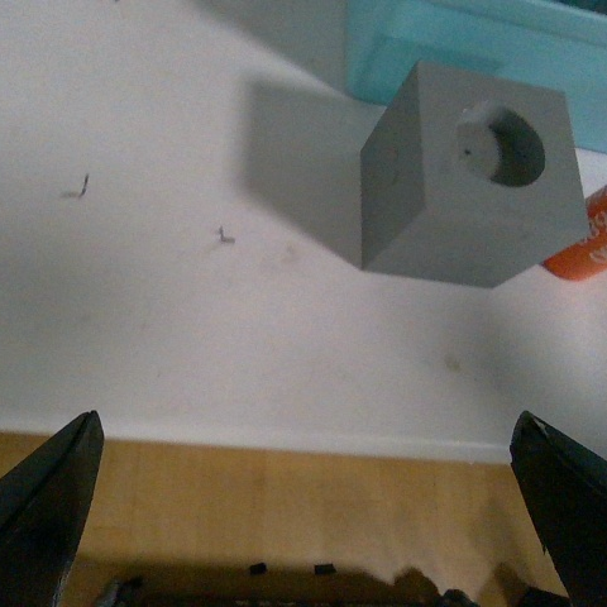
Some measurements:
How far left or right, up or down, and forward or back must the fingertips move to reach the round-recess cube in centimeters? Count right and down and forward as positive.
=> [10.1, -0.3, 17.1]
